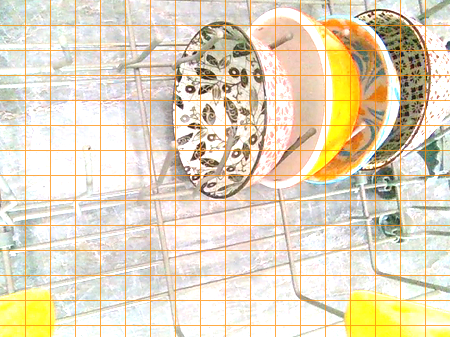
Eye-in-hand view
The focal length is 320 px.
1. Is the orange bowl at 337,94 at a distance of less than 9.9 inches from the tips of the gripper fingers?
yes
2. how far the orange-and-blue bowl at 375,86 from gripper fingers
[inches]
approx. 7.7 inches
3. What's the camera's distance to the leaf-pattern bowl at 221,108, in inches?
approx. 10.6 inches
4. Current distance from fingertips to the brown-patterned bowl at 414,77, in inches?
approx. 7.9 inches
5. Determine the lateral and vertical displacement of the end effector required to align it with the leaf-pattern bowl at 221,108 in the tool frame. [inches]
0.7 inches right and 0.6 inches up
